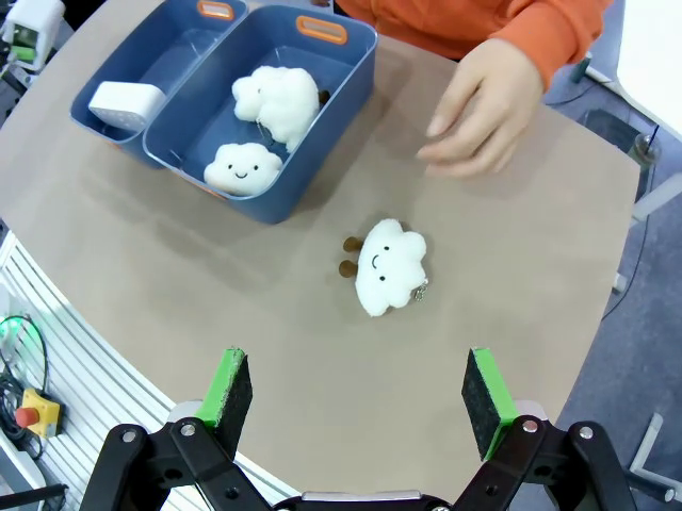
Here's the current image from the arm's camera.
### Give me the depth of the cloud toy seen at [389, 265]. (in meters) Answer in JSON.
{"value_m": 0.396}

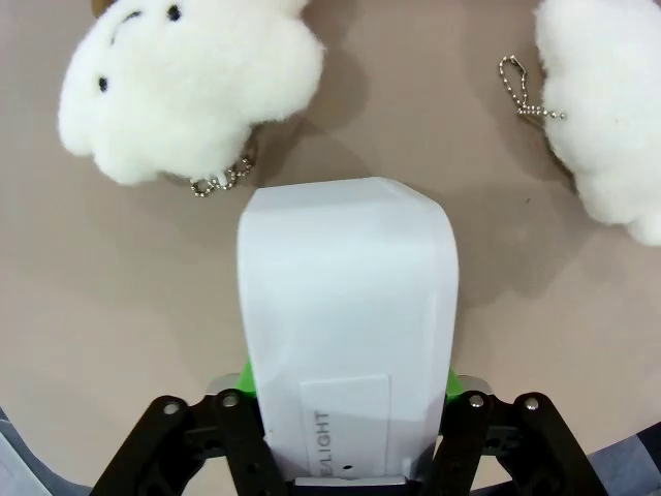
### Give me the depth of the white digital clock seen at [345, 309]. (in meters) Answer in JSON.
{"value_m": 0.074}

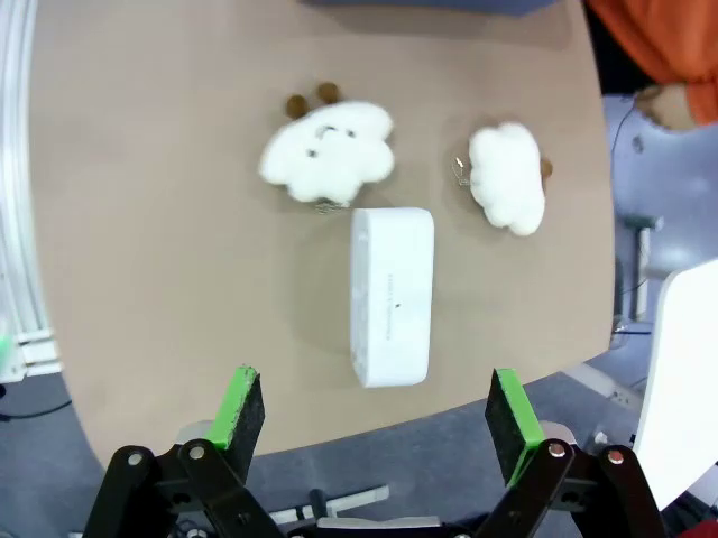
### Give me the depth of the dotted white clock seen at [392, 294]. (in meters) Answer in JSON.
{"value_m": 0.282}

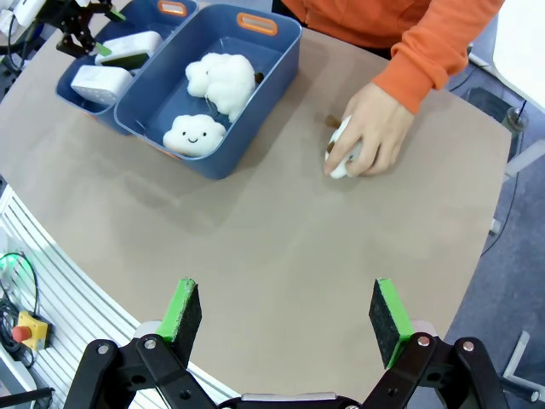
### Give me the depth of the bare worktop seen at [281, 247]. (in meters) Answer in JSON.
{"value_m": 0.430}

